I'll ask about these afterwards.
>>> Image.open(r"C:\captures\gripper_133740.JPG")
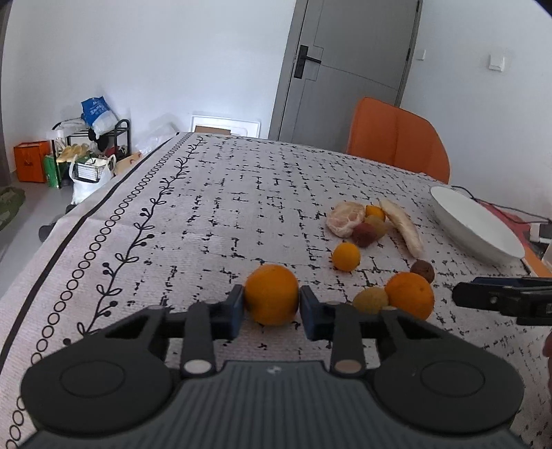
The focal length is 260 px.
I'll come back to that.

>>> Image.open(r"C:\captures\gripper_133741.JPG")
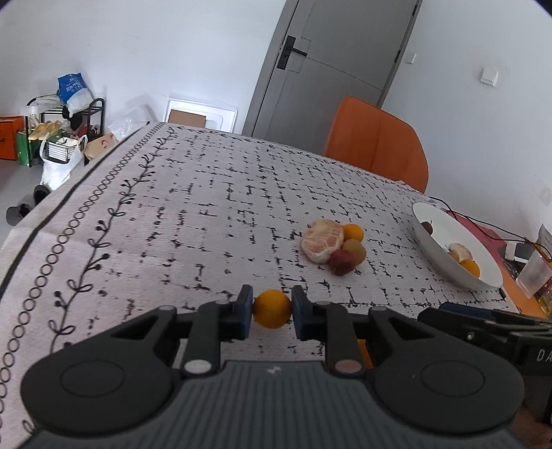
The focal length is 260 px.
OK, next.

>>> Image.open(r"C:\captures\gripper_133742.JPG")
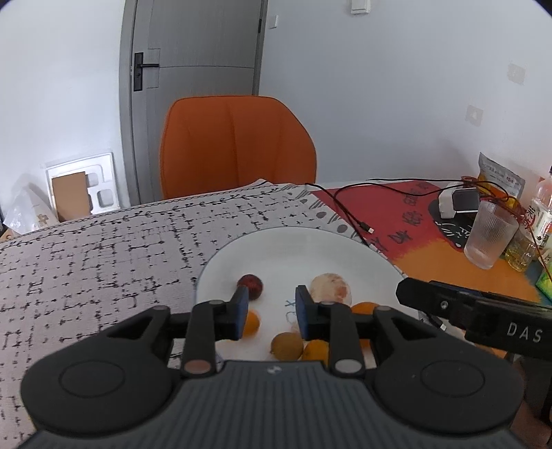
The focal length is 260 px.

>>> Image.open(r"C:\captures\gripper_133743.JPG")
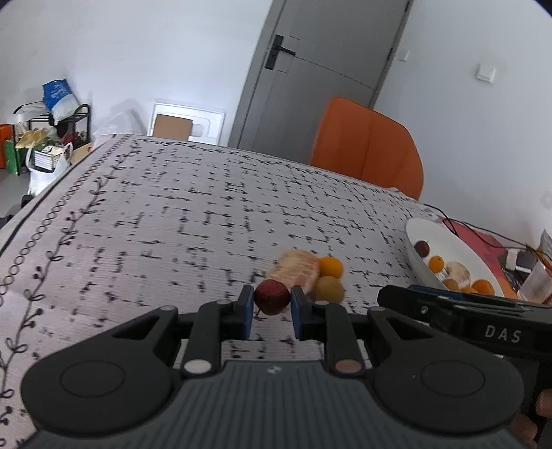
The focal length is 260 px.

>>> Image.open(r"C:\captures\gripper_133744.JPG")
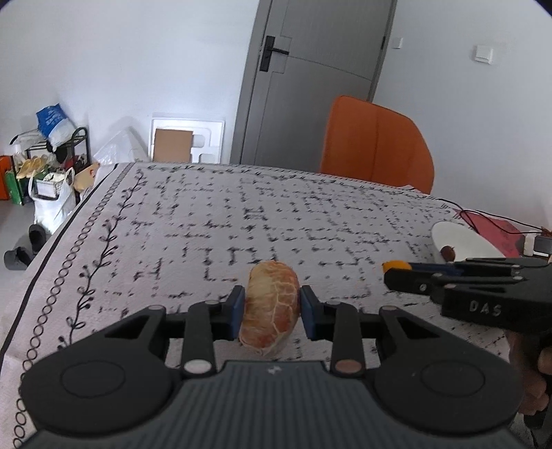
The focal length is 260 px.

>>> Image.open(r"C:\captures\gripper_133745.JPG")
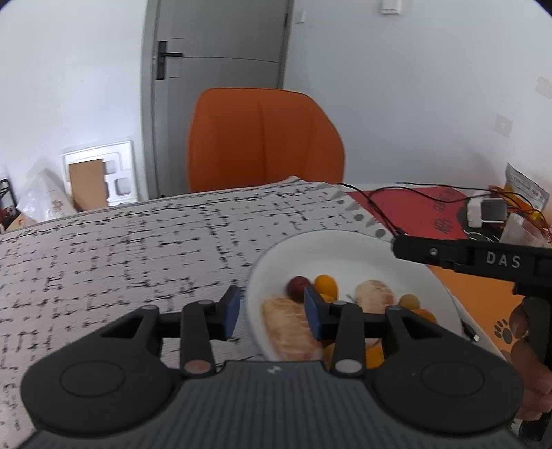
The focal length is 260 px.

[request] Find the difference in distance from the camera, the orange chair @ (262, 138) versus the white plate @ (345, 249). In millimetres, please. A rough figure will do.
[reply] I'd say 400 mm.
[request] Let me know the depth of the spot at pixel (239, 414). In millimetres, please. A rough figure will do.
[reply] Around 43 mm.
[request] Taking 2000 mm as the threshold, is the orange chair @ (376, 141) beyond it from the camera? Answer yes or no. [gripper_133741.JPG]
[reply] No
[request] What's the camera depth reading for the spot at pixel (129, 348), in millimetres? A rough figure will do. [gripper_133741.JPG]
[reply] Roughly 61 mm.
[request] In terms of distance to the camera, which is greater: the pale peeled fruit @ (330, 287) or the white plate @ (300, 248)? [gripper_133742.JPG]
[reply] The white plate is further.
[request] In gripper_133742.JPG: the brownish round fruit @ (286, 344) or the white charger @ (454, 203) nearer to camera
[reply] The brownish round fruit is in front.
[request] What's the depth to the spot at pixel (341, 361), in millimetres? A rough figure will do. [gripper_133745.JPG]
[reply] Maybe 62 mm.
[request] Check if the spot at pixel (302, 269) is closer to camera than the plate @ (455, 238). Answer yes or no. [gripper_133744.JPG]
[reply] Yes
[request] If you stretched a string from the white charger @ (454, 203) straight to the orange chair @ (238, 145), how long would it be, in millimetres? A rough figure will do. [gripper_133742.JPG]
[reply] Somewhere around 584 mm.
